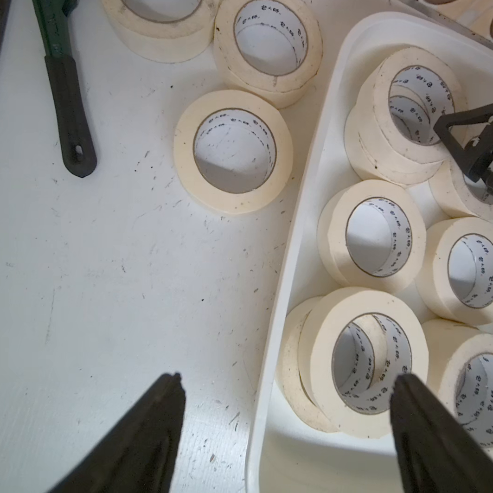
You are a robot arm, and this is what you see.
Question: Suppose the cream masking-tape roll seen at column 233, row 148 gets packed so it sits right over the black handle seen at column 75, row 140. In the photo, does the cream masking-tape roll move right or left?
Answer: Left.

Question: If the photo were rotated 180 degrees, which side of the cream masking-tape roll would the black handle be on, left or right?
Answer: Right.

